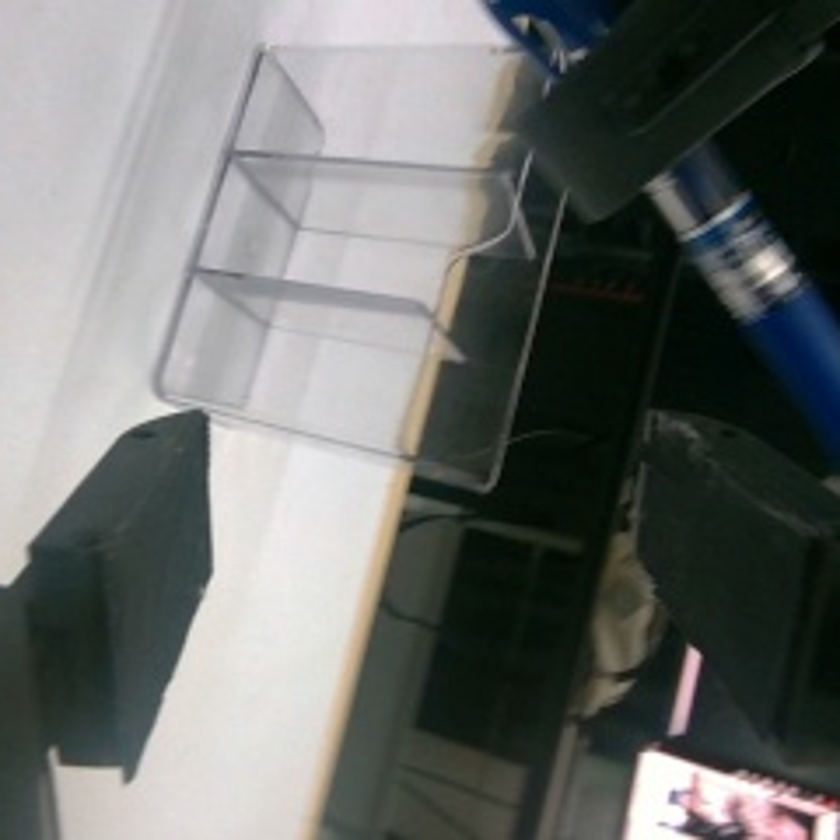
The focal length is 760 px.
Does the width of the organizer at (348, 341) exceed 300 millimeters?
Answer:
No
